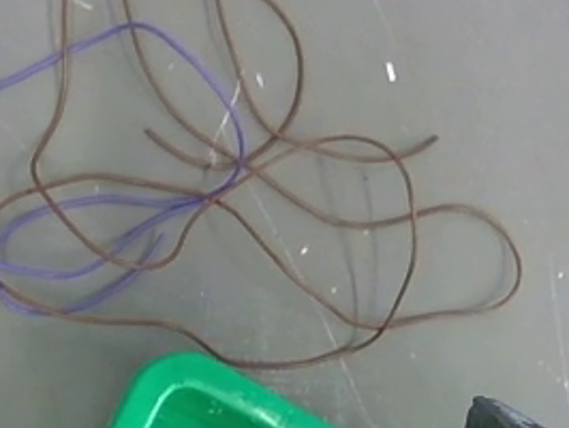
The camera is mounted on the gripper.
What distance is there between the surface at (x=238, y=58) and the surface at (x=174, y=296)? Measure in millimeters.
101
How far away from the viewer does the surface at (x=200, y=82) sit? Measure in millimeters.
343
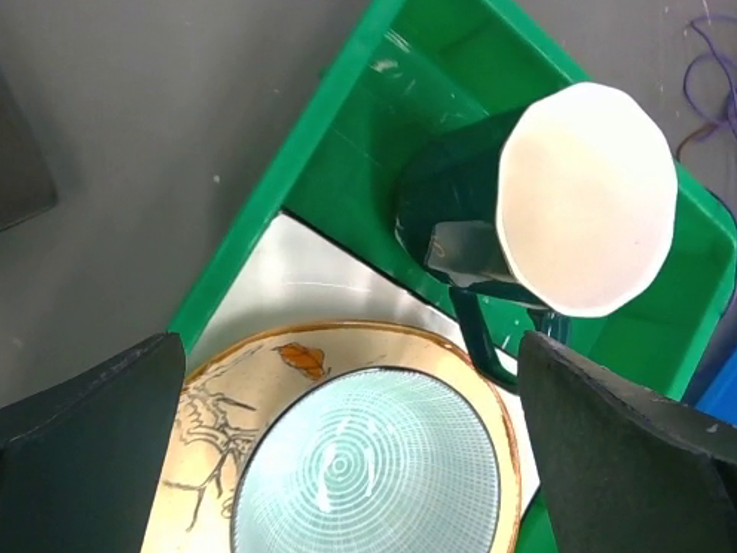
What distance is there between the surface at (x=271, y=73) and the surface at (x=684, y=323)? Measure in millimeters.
256
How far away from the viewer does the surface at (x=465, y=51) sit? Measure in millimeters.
287
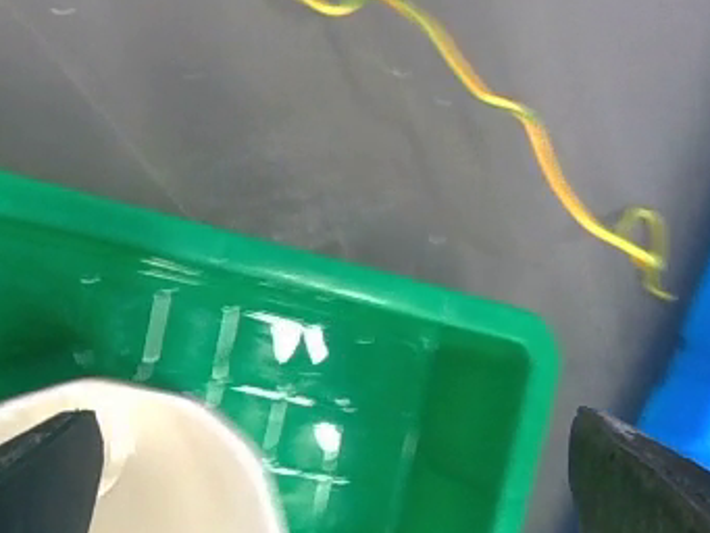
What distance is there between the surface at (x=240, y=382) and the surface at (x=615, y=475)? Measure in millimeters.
187
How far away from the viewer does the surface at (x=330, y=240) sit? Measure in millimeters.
308
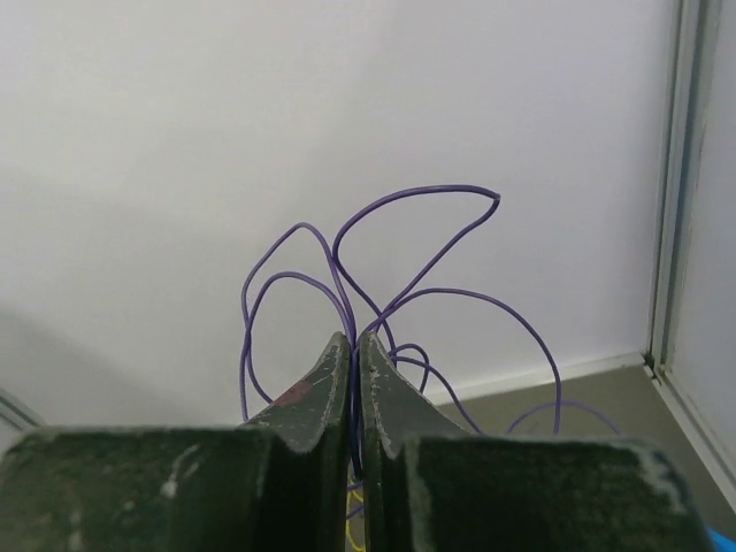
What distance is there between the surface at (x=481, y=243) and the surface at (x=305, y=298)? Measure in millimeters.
290
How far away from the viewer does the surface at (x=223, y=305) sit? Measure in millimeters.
742
